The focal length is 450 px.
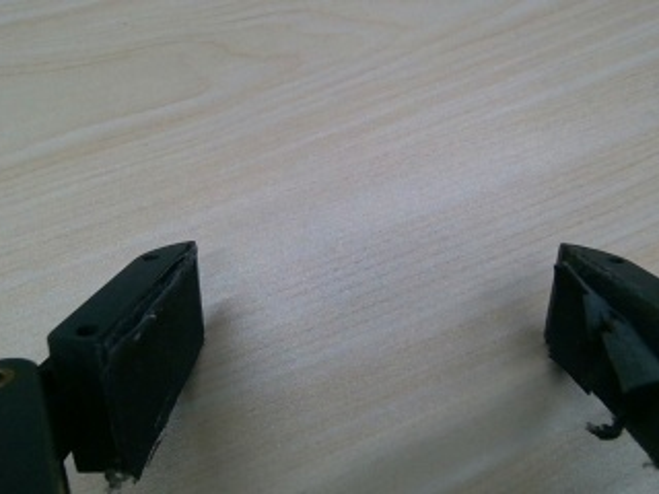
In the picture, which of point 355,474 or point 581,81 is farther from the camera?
point 581,81

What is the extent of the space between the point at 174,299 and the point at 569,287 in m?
0.071

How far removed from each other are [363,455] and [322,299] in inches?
1.38

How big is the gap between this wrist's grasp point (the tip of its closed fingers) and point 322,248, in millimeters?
15

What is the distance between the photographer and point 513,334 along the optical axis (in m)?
0.101

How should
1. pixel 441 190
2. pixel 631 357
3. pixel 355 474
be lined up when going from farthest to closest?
pixel 441 190, pixel 355 474, pixel 631 357

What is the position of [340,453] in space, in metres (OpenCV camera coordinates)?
(0.002, 0.042, 0.090)

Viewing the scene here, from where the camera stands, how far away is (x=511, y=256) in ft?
0.362

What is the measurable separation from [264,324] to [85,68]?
10.8cm

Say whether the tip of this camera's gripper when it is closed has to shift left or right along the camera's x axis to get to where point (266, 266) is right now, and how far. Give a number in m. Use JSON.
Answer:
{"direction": "left", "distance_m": 0.028}

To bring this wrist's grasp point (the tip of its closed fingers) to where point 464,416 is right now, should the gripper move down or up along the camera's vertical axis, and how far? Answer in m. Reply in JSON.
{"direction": "down", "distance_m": 0.029}

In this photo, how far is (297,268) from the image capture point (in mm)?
110

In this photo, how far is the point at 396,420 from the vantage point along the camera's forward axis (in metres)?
0.092

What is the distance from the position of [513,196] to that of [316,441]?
0.080 meters

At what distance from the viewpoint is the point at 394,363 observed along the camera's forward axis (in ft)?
0.322

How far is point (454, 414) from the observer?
93mm

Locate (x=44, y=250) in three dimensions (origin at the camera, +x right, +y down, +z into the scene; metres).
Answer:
(-0.072, 0.001, 0.113)

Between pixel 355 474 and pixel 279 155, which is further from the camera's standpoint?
pixel 279 155

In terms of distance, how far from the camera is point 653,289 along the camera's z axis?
69mm

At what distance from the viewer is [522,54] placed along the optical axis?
0.146 m

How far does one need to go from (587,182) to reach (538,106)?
0.030 metres

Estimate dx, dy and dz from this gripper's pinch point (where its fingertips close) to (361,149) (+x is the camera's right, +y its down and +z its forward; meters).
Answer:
(-0.003, -0.034, 0.015)

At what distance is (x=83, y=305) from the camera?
67mm

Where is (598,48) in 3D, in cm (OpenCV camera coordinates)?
(9.0, -6.7, 14.7)

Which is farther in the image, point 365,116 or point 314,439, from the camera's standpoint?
point 365,116

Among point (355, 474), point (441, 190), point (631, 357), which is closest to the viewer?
point (631, 357)

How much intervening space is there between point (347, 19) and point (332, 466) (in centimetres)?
14.1
